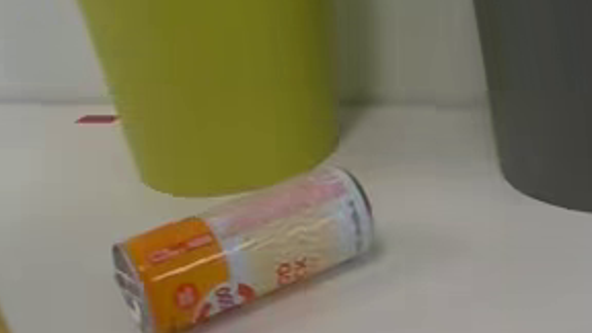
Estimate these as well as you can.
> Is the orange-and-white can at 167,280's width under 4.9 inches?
Yep.
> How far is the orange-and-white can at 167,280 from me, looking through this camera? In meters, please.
Approximately 0.390 meters.
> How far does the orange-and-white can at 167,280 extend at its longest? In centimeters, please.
I'd guess 13.5 centimeters.
